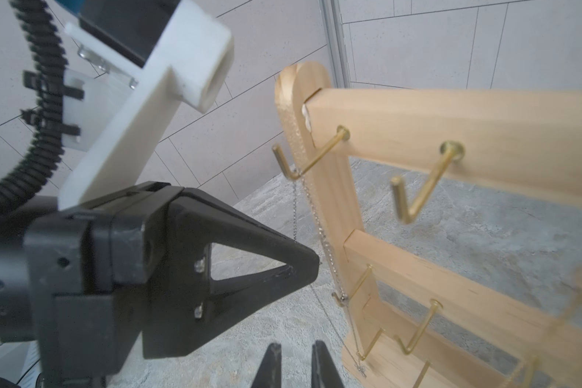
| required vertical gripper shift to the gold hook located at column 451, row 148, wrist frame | 7.1 cm up. |
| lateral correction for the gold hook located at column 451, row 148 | Right. |
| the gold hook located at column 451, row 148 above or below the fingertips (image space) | Above. |
